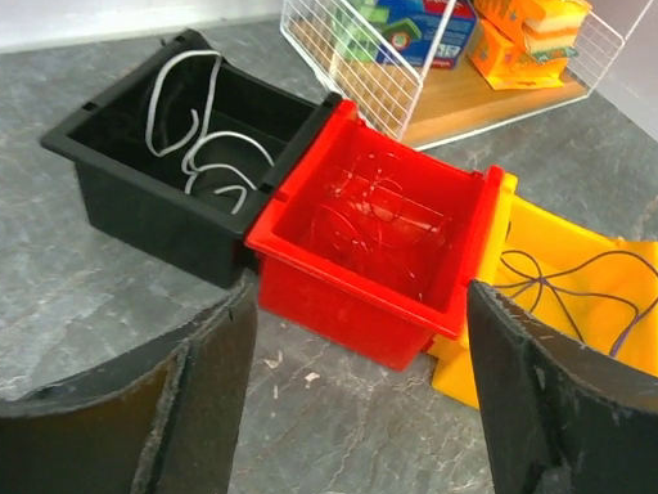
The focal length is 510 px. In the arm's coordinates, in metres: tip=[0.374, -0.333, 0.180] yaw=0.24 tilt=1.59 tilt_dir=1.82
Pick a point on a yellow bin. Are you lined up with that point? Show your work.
Yellow bin: at (559, 245)
Spot straight below the gripper: (292, 466)
Error right in the picture ≈ 0.185 m
Error up in the picture ≈ 0.165 m
Picture right, in the arm's axes = (cos(yaw), sin(yaw)) = (cos(0.24), sin(0.24)) = (0.971, 0.238)
Picture up, in the arm's axes = (-sin(yaw), cos(yaw)) = (-0.238, 0.971)
Move = error right × picture right + error up × picture up = 0.185 × (0.971, 0.238) + 0.165 × (-0.238, 0.971) = (0.140, 0.204) m
New position = tip + move = (0.374, -0.333) + (0.140, 0.204) = (0.514, -0.129) m
Length of the move = √(0.140² + 0.204²) = 0.247 m
Lined up (within 0.02 m)? 0.247 ≥ 0.02, so no
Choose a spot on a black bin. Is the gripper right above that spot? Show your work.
Black bin: at (134, 179)
Spot straight below the gripper: (292, 466)
Error right in the picture ≈ -0.103 m
Error up in the picture ≈ 0.109 m
Picture right, in the arm's axes = (cos(yaw), sin(yaw)) = (cos(0.24), sin(0.24)) = (0.971, 0.238)
Picture up, in the arm's axes = (-sin(yaw), cos(yaw)) = (-0.238, 0.971)
Move = error right × picture right + error up × picture up = -0.103 × (0.971, 0.238) + 0.109 × (-0.238, 0.971) = (-0.126, 0.081) m
New position = tip + move = (0.374, -0.333) + (-0.126, 0.081) = (0.248, -0.252) m
Length of the move = √((-0.126)² + 0.081²) = 0.150 m
Lined up (within 0.02 m)? 0.150 ≥ 0.02, so no
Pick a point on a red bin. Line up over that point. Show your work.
Red bin: at (370, 234)
Spot straight below the gripper: (292, 466)
Error right in the picture ≈ 0.041 m
Error up in the picture ≈ 0.164 m
Picture right, in the arm's axes = (cos(yaw), sin(yaw)) = (cos(0.24), sin(0.24)) = (0.971, 0.238)
Picture up, in the arm's axes = (-sin(yaw), cos(yaw)) = (-0.238, 0.971)
Move = error right × picture right + error up × picture up = 0.041 × (0.971, 0.238) + 0.164 × (-0.238, 0.971) = (0.001, 0.169) m
New position = tip + move = (0.374, -0.333) + (0.001, 0.169) = (0.375, -0.164) m
Length of the move = √(0.001² + 0.169²) = 0.169 m
Already lined up (within 0.02 m)? 0.169 ≥ 0.02, so no
